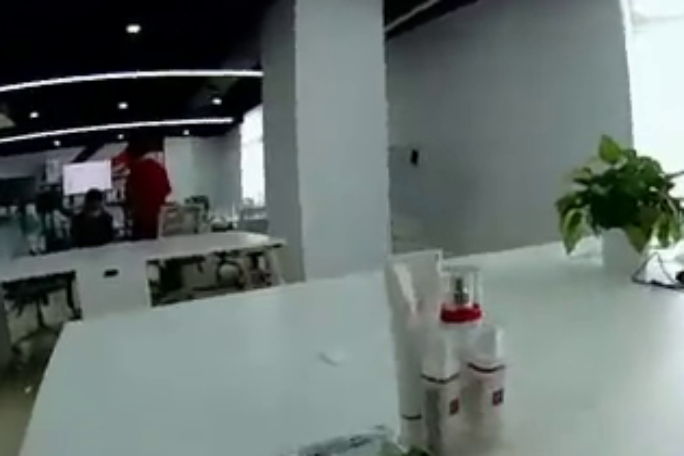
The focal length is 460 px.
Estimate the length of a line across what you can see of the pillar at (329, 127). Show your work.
Actual size ≈ 87.4 cm
Edge pixels: (264, 129), (388, 127)
Size in pixels = √((388 - 264)² + (129 - 127)²) = 124 px
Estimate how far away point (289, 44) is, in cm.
271.0
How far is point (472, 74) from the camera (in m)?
3.266
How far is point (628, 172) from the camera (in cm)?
110.8
